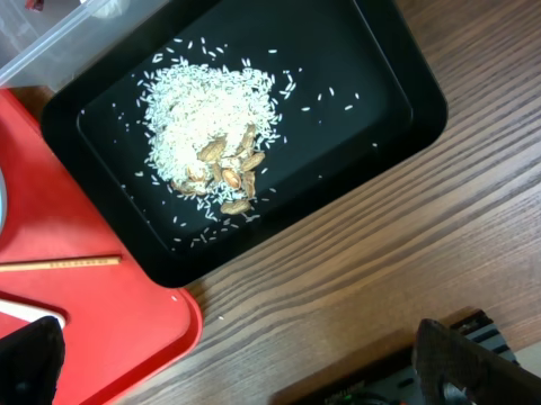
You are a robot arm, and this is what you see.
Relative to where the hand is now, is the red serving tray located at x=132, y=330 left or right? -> Left
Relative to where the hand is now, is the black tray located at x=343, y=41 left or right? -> Right
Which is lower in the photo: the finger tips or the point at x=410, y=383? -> The point at x=410, y=383
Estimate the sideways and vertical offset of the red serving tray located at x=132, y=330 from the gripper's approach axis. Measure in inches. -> Left: 4.4 inches and down: 8.2 inches
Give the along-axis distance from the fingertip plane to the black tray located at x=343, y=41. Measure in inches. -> 9.5 inches
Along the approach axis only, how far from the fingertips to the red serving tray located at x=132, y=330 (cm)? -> 21.8 centimetres
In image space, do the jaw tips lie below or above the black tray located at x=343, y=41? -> Below
